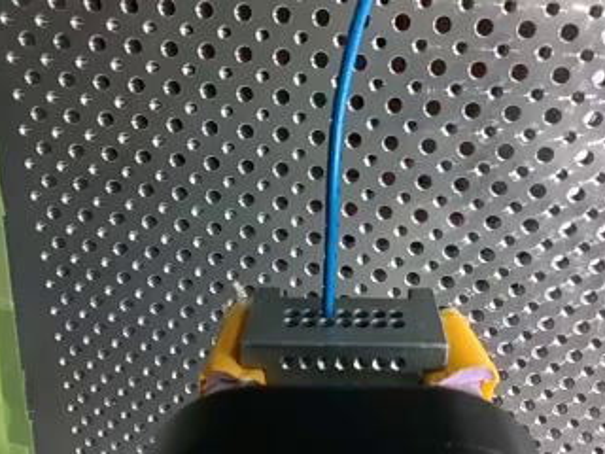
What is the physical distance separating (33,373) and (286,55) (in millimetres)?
286

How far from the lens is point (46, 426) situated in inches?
16.91

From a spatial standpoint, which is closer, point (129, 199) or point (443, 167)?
point (443, 167)

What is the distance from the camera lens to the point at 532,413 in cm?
35.3

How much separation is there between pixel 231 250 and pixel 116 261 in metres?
0.076

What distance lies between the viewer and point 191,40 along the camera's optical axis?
11.98 inches

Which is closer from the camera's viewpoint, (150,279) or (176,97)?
(176,97)

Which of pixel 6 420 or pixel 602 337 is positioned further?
pixel 6 420

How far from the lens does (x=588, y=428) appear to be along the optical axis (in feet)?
1.149

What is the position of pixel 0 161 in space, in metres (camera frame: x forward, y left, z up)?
(0.351, 0.178, 0.038)

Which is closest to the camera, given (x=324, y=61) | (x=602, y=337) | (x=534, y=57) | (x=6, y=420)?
(x=534, y=57)

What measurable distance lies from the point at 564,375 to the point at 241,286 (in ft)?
0.677

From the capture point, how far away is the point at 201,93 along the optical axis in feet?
1.031

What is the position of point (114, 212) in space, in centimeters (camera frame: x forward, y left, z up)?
(35.2, 11.3, 0.8)

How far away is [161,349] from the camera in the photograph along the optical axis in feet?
1.260

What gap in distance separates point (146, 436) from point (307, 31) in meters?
0.301

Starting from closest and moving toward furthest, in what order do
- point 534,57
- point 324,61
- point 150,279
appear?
point 534,57 < point 324,61 < point 150,279

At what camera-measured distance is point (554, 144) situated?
0.290m

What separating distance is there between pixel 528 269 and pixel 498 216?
0.037 meters

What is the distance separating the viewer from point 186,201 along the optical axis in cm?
34.0

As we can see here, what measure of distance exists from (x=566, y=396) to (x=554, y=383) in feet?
0.040

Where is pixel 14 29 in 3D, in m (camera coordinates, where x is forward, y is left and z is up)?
(0.319, 0.154, 0.106)

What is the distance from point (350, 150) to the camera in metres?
0.310
